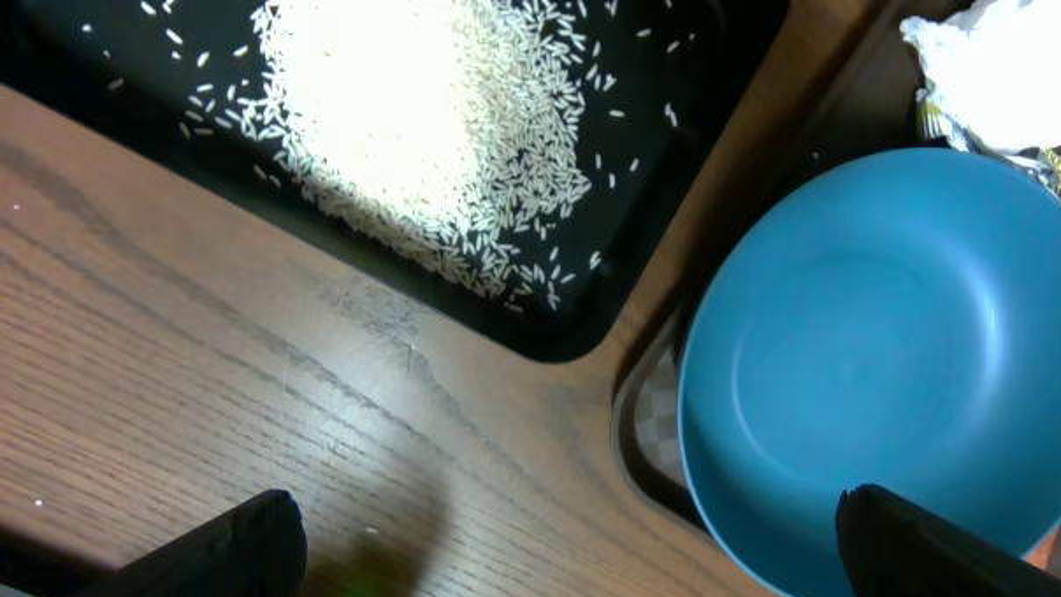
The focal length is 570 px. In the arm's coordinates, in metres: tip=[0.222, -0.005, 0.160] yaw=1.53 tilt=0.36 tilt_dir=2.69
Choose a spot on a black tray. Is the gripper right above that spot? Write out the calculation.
Black tray: pixel (57, 67)
Where the gripper would land: (514, 360)
Offset right in the picture: about -0.175 m
Offset up in the picture: about 0.112 m
Picture right, in the arm's axes = (cos(yaw), sin(yaw)) = (cos(1.53), sin(1.53)) = (0.041, 0.999)
Picture up, in the arm's axes = (-sin(yaw), cos(yaw)) = (-0.999, 0.041)
Move = offset right * picture right + offset up * picture up = -0.175 * (0.041, 0.999) + 0.112 * (-0.999, 0.041) = (-0.119, -0.170) m
Target = tip + move = (0.222, -0.005) + (-0.119, -0.170) = (0.103, -0.175) m
Distance to move = sqrt((-0.119)^2 + (-0.170)^2) = 0.208 m
Lined up (within 0.02 m)? 0.208 >= 0.02, so no
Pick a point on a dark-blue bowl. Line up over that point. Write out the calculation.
Dark-blue bowl: pixel (903, 352)
Where the gripper would land: (514, 360)
Offset right in the picture: about 0.195 m
Offset up in the picture: about -0.006 m
Picture right, in the arm's axes = (cos(yaw), sin(yaw)) = (cos(1.53), sin(1.53)) = (0.041, 0.999)
Picture up, in the arm's axes = (-sin(yaw), cos(yaw)) = (-0.999, 0.041)
Move = offset right * picture right + offset up * picture up = 0.195 * (0.041, 0.999) + (-0.006) * (-0.999, 0.041) = (0.014, 0.195) m
Target = tip + move = (0.222, -0.005) + (0.014, 0.195) = (0.236, 0.190) m
Distance to move = sqrt(0.014^2 + 0.195^2) = 0.196 m
Lined up already (within 0.02 m)? 0.196 >= 0.02, so no
